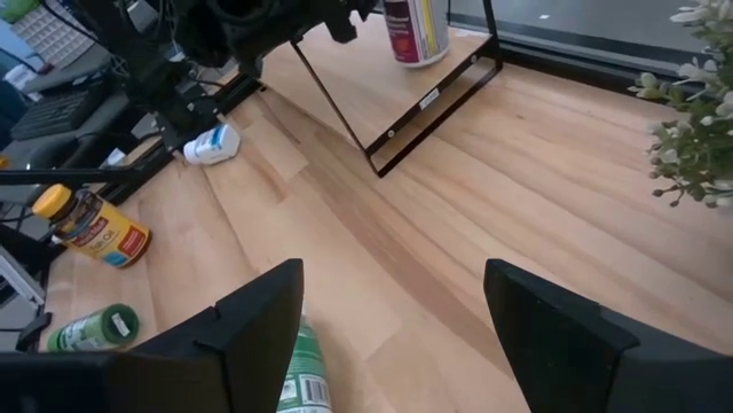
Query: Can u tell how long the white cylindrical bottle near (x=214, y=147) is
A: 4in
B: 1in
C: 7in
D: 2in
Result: A
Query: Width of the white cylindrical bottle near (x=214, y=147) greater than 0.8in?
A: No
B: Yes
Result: B
